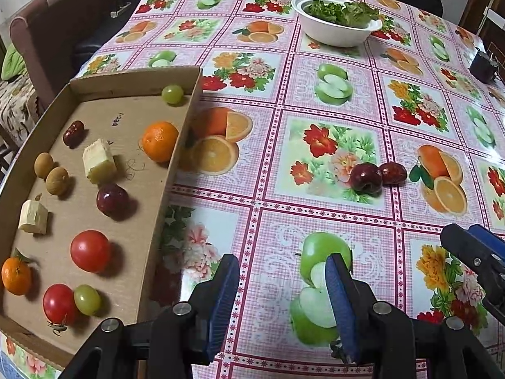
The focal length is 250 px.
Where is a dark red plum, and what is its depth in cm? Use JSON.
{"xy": [365, 177], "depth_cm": 20.4}
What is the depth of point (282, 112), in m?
0.263
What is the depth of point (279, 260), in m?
0.183
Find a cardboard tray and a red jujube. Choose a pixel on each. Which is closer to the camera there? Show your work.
Cardboard tray: pixel (171, 168), depth ≈ 18.1 cm
Red jujube: pixel (393, 173), depth ≈ 21.4 cm
Compare the depths: 18.1 < 21.4
Closer to the camera: cardboard tray
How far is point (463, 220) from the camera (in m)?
0.211
